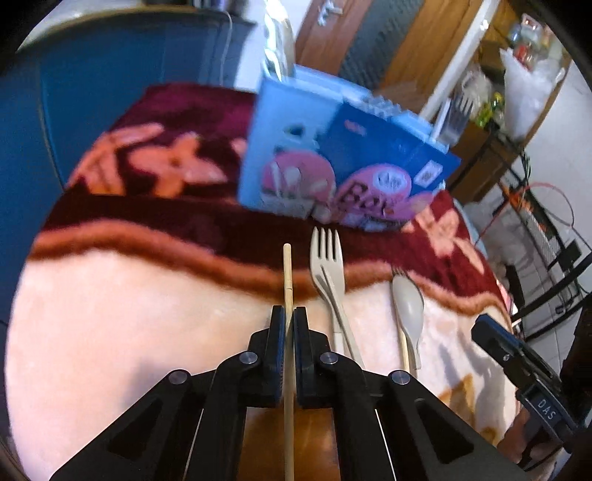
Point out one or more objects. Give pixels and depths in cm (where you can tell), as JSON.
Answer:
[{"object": "black wire rack", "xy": [533, 207]}, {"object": "wooden chopstick", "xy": [288, 274], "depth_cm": 13.9}, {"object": "blue utensil box", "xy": [333, 155], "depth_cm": 13.8}, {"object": "grey spoon", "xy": [408, 307], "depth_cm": 15.8}, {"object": "beige plastic fork", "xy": [328, 265], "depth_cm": 16.4}]

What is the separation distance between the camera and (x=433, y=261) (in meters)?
0.218

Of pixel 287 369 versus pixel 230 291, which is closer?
pixel 287 369

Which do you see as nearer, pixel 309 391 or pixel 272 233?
pixel 309 391

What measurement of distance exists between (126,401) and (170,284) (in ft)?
0.251

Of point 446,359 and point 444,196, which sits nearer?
point 446,359

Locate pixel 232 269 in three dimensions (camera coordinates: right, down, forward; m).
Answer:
(-0.037, 0.010, 0.143)

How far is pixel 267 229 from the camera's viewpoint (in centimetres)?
17.1

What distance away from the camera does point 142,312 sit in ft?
0.358

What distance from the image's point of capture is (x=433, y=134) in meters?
0.180

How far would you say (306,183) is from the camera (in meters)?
0.158

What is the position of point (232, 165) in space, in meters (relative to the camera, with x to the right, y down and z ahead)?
(-0.057, -0.086, 0.207)

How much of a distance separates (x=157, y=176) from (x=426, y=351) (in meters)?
0.285

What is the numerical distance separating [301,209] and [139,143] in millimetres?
188

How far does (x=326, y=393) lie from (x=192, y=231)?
132 millimetres

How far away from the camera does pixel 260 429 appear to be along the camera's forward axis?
9.5 cm

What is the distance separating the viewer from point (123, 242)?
12.6cm

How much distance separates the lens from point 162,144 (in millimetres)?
192
